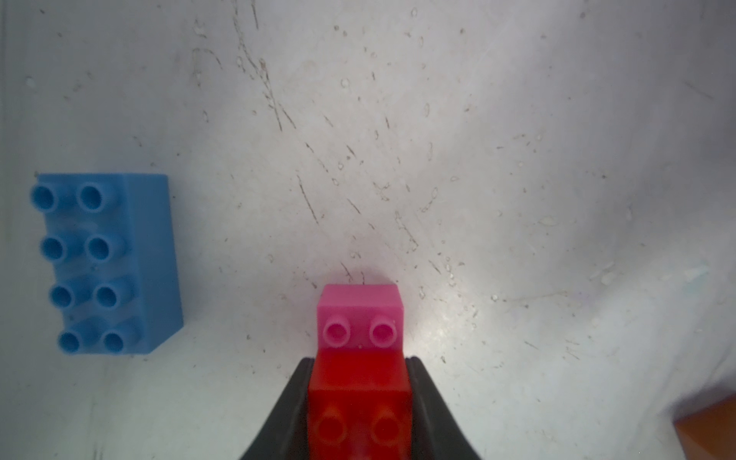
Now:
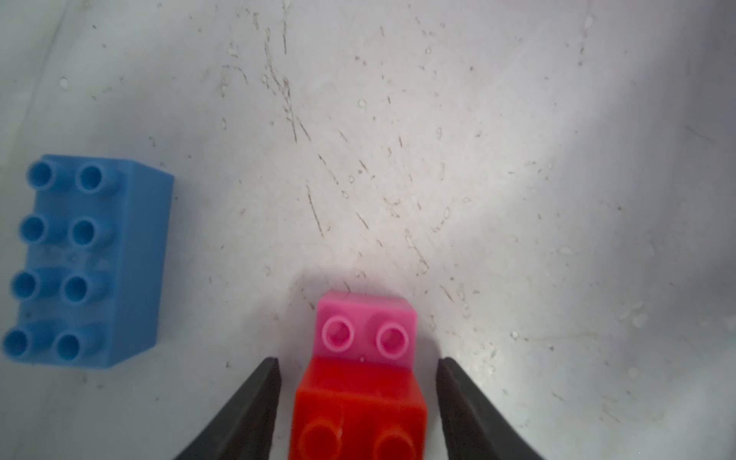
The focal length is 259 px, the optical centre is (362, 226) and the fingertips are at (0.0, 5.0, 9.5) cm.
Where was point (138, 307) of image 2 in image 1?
[163, 300]
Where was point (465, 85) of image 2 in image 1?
[454, 52]
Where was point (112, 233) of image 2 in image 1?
[124, 245]
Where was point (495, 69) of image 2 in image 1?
[488, 30]
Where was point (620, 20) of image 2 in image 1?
out of view
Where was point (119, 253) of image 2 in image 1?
[135, 262]
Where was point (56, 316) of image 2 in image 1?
[95, 314]
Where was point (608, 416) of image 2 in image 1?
[570, 355]
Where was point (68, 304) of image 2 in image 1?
[104, 309]
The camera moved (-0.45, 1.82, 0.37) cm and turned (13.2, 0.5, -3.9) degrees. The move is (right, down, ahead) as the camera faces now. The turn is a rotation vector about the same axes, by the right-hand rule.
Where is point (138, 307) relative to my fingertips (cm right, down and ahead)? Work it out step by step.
Match in image 1: (163, 300)
Lens distortion: small
Corrected for the turn = (163, 300) rotated by (-13.2, -0.5, 3.9) degrees = (133, 355)
Parallax in y = 355 − 307 = 48 px
Pixels from centre = 355 − 226 = 129 px
Depth = (focal length × move down − pixels from centre × move ahead) ÷ parallax = (259 × 1.82 − 129 × 0.37) ÷ 48 = (471.38 − 47.73) ÷ 48 = 423.65 ÷ 48 = 8.8 cm
Right of the camera ≈ -7.6 cm
Down from the camera ≈ 2.6 cm
Offset = (right, down, depth) − fingertips = (-7.6, 2.6, 8.8) − (0.0, 5.0, 9.5) = (-7.6, -2.4, -0.7) cm
Between the fingers? no
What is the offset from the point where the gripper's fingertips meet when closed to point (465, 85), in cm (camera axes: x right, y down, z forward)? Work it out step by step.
Match in image 1: (454, 52)
Lens distortion: small
Corrected for the turn = (454, 52) rotated by (-13.2, -0.5, 3.9) degrees = (450, 134)
Parallax in y = 134 − 85 = 49 px
Pixels from centre = 134 − 226 = -92 px
Depth = (focal length × move down − pixels from centre × move ahead) ÷ parallax = (259 × 1.82 − (-92) × 0.37) ÷ 49 = (471.38 − (-34.04)) ÷ 49 = 505.42 ÷ 49 = 10.3 cm
Right of the camera ≈ 4.1 cm
Down from the camera ≈ -5.3 cm
Offset = (right, down, depth) − fingertips = (4.1, -5.3, 10.3) − (0.0, 5.0, 9.5) = (4.1, -10.3, 0.8) cm
Between the fingers? no
